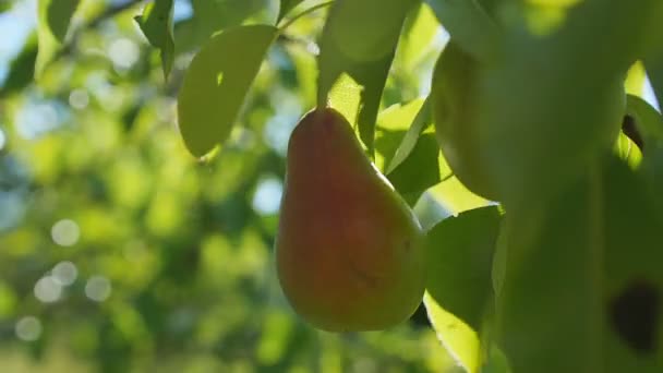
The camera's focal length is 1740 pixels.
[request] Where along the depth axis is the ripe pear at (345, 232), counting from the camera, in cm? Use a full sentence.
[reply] In camera coordinates, the ripe pear at (345, 232) has a depth of 70.0 cm.
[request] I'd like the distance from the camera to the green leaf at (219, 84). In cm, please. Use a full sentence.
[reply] The camera sees the green leaf at (219, 84) at a depth of 76.6 cm.
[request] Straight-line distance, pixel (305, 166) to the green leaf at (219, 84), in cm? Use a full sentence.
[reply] Between pixel (305, 166) and the green leaf at (219, 84), the distance is 5.6 cm.
